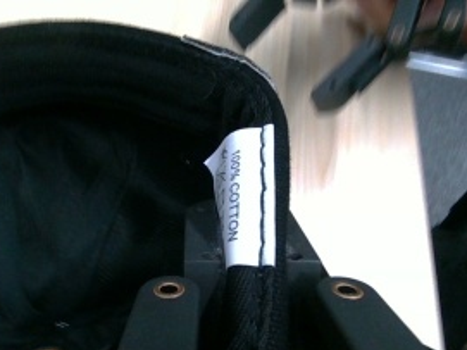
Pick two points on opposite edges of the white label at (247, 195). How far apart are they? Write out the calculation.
True size ≈ 1.5 cm
Opposite edges: (215, 197), (274, 195)
Apparent size = √((274 - 215)² + (197 - 195)²) = 59 px
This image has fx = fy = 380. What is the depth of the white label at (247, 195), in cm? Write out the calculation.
Distance = focal length × true size / apparent size = 380 × 1.5 / 59 = 9.7 cm
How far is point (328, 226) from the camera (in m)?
0.225
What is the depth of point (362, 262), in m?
0.217
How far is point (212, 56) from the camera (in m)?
0.115
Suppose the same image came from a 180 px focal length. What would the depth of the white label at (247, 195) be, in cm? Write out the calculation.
Distance = focal length × true size / apparent size = 180 × 1.5 / 59 = 4.6 cm
